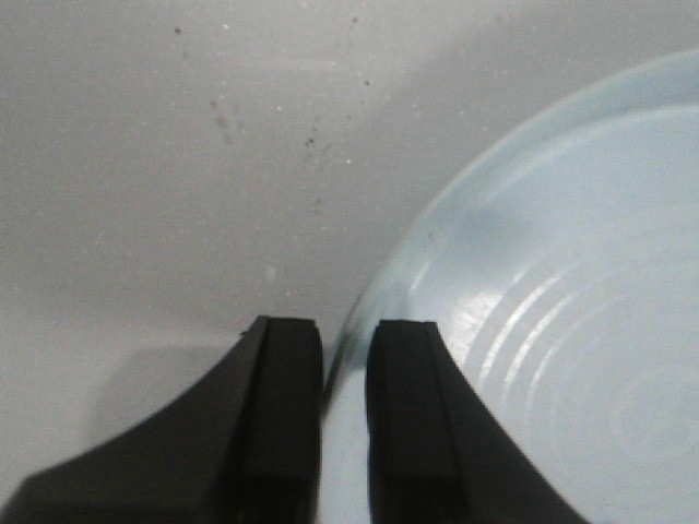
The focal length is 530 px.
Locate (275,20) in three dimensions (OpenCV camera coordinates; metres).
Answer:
(-0.016, -0.047, 0.116)

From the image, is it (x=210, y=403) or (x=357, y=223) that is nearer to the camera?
(x=210, y=403)

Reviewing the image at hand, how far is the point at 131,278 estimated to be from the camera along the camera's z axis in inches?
5.02

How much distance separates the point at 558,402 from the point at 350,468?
55 millimetres

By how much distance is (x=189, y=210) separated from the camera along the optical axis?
0.409ft

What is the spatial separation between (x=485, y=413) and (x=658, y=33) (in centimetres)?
9.5

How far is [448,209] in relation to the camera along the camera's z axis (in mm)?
126

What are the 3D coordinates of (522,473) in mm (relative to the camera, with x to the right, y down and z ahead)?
(23, 32, 74)

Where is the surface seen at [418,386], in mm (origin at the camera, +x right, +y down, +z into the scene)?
(12, 25, 91)

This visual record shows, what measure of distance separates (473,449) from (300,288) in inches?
2.45

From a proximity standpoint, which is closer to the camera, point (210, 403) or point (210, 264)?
point (210, 403)

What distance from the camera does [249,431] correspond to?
0.259 ft

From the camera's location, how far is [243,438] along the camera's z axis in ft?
0.253

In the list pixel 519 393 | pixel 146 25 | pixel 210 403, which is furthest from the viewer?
pixel 519 393

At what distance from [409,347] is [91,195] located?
79 mm

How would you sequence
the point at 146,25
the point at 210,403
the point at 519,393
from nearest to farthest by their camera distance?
the point at 210,403
the point at 146,25
the point at 519,393

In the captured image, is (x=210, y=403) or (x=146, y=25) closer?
(x=210, y=403)

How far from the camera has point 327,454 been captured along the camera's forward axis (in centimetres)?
13.0

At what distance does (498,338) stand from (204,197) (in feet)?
0.257

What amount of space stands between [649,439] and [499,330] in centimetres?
5.1

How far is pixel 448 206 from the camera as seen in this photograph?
126 millimetres

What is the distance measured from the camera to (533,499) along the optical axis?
2.71 inches

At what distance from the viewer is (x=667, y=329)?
13.3 centimetres
